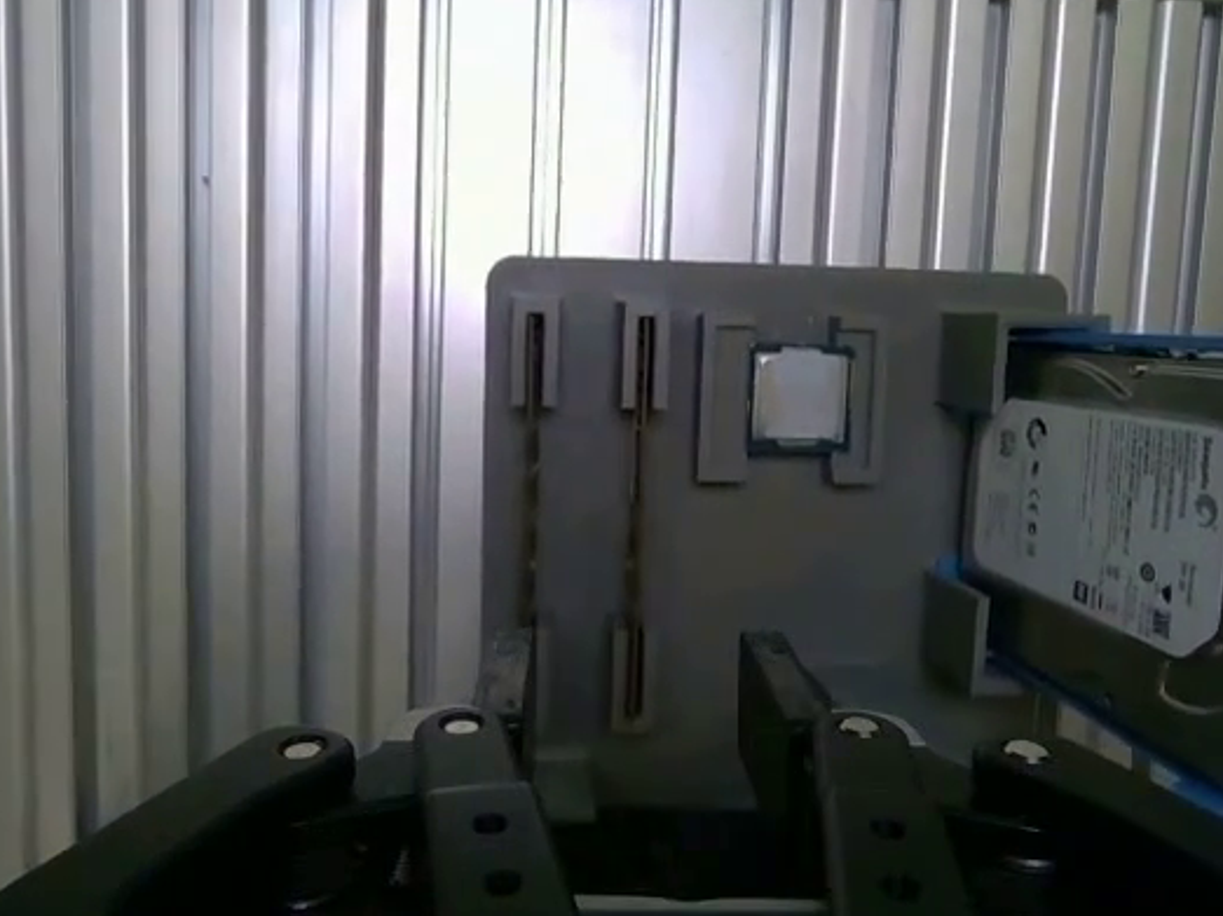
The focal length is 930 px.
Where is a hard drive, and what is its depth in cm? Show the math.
Position in the image: (1144, 481)
Endpoints: (1140, 350), (1140, 743)
Size in the image = 743 − 350 = 393 px
Physical size ≈ 10.2 cm
Distance from the camera = focal length × physical size ÷ size in the image = 930 × 10.2 ÷ 393 = 24.1 cm
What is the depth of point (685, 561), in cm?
32.5
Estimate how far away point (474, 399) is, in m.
0.32
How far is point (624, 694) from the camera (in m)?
0.31
